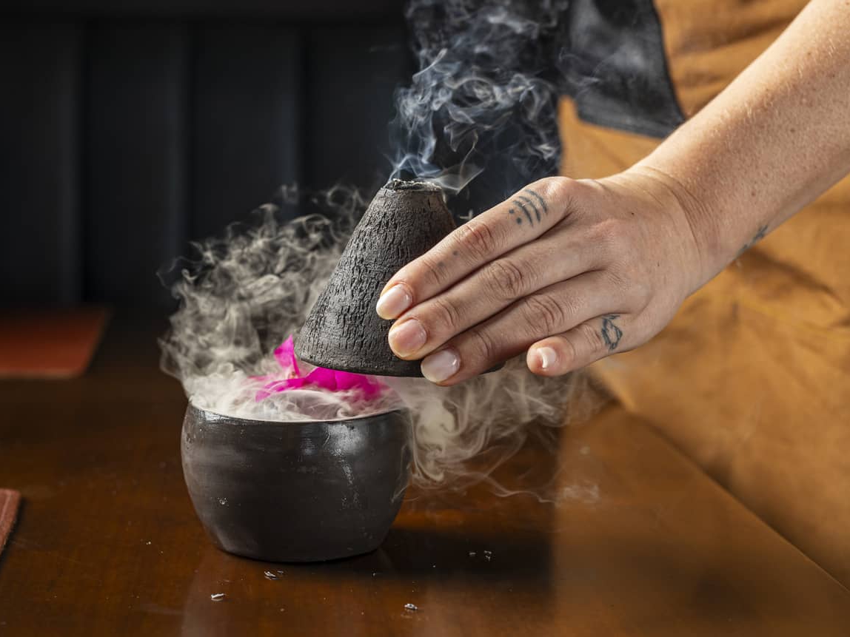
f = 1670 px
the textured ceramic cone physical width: 69 mm
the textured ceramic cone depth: 911 mm
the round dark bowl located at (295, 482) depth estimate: 914 mm
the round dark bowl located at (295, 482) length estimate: 120 mm
